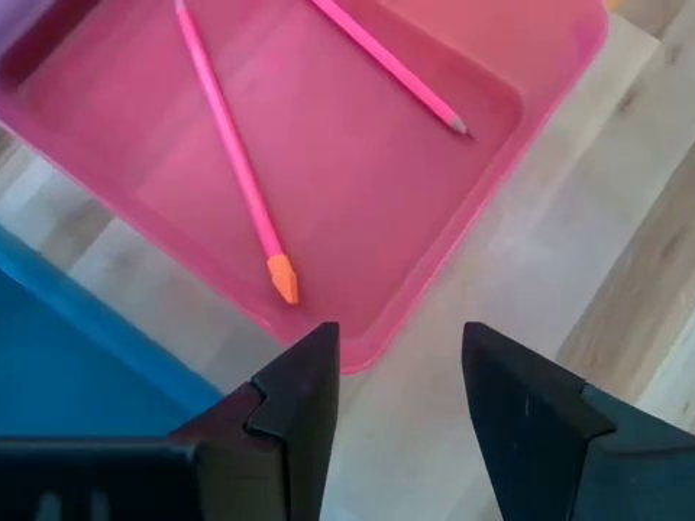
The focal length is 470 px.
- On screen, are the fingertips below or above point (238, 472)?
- above
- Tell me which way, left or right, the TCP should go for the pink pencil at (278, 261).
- left
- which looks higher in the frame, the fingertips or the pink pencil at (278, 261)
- the pink pencil at (278, 261)
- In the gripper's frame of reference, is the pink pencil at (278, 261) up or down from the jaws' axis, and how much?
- down by 2.1 cm
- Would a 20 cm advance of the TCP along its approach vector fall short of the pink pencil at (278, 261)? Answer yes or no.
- no
